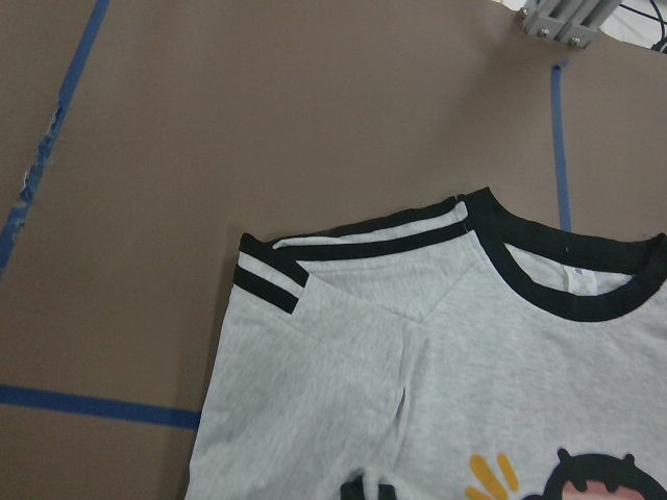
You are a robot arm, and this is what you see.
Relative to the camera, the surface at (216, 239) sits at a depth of 34 cm.
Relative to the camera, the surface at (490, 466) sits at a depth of 31 cm.
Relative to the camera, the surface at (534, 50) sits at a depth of 45 cm.
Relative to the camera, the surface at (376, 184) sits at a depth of 37 cm.
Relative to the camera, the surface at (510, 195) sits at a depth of 39 cm.
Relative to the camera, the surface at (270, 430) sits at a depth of 30 cm.
